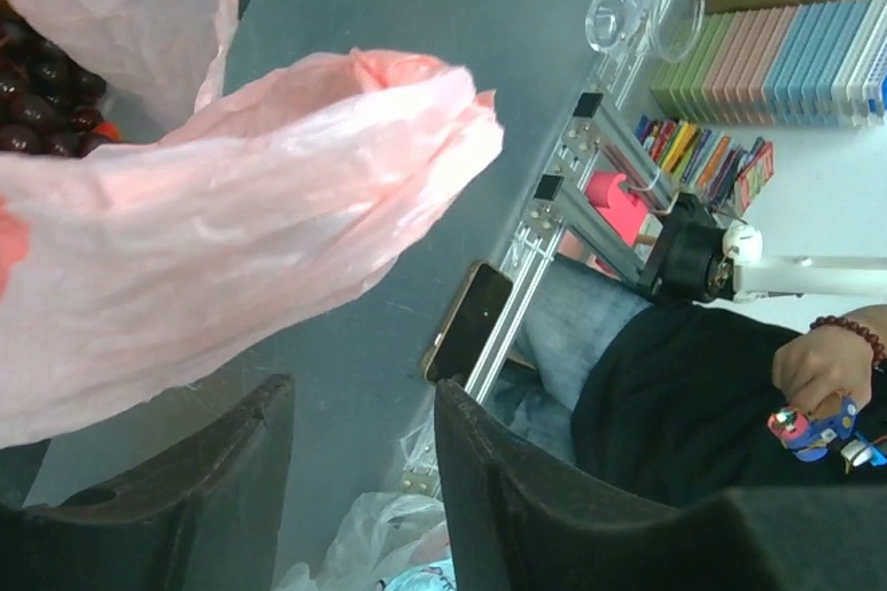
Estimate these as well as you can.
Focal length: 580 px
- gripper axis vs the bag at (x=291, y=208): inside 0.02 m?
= No
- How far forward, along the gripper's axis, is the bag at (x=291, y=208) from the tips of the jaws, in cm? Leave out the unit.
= 1.8
